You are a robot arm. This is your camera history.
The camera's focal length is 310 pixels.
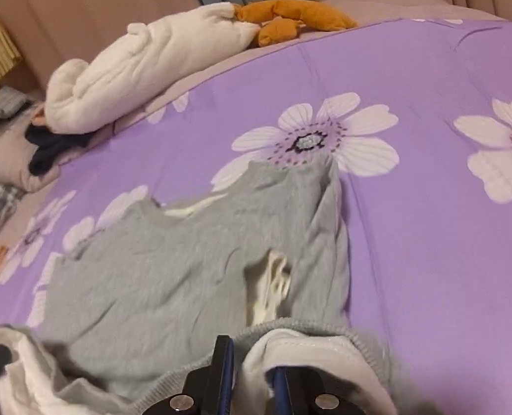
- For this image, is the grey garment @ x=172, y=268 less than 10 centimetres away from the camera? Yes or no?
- No.
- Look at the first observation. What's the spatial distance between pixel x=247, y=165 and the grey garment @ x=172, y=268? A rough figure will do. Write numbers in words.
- Eighteen centimetres.
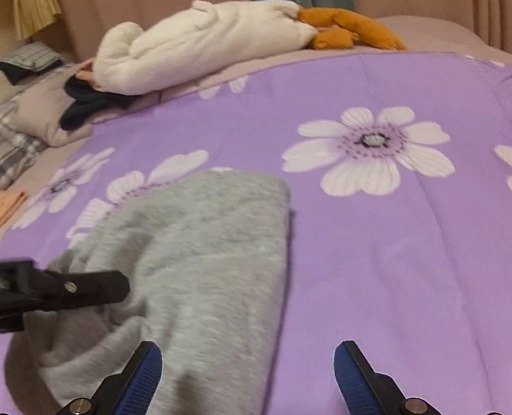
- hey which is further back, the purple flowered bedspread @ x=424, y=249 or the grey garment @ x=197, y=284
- The purple flowered bedspread.
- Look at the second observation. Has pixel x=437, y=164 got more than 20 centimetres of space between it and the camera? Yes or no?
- Yes.
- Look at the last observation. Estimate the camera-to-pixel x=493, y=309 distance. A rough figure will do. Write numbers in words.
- Seventeen centimetres.
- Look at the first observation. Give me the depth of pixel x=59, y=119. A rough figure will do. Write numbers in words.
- Sixty-three centimetres.
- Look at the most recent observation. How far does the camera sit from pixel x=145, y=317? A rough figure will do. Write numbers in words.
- Eighteen centimetres.
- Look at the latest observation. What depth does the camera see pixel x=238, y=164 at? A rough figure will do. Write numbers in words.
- Forty-two centimetres.
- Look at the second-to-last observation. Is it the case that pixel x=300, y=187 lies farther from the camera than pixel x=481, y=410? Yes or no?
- Yes.
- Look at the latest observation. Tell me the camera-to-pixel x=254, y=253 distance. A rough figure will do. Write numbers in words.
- Twenty-two centimetres.
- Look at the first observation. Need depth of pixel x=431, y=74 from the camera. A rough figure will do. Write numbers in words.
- Forty centimetres.
